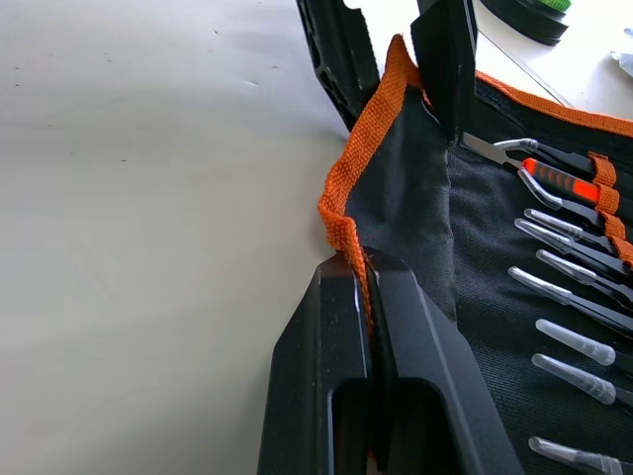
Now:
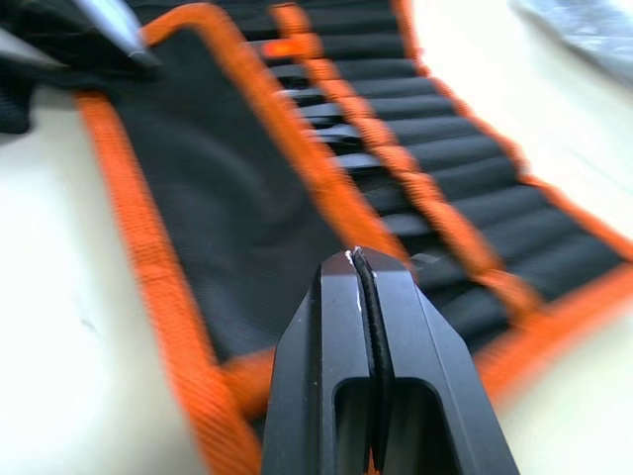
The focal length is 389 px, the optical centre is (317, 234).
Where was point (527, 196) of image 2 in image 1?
out of view
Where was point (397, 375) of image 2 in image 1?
on the gripper
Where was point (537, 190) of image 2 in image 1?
out of view
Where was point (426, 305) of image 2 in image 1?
on the gripper
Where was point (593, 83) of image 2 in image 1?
out of view
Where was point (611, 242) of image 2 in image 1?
out of view
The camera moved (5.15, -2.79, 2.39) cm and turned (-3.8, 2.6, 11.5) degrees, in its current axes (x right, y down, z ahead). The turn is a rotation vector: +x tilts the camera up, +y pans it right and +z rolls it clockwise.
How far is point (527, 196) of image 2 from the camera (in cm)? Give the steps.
Same point in image 1: out of view, so can't triangulate
Depth by eye ≈ 16.3 cm
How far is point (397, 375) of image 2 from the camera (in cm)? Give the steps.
Same point in image 1: it moves with the camera, so can't triangulate
Depth by eye ≈ 5.7 cm
